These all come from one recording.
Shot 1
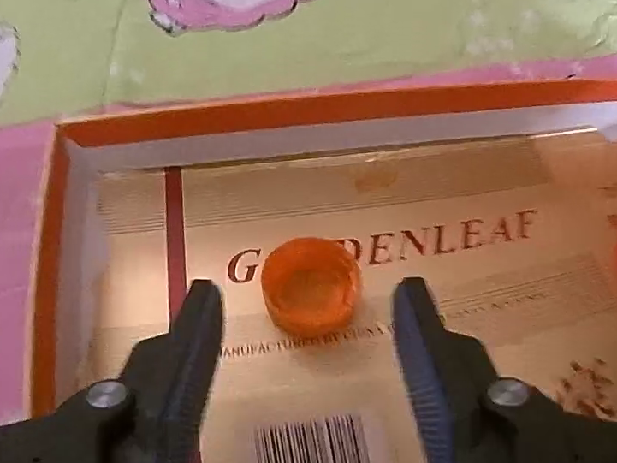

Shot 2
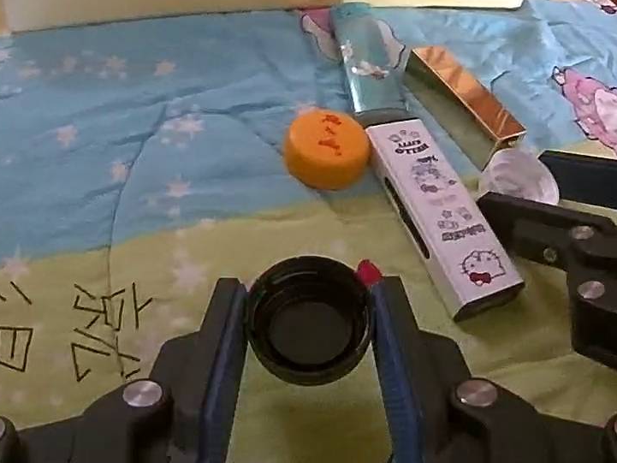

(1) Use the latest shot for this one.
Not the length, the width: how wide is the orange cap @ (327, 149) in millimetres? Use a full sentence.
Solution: The width across the orange cap @ (327, 149) works out to 31 millimetres.
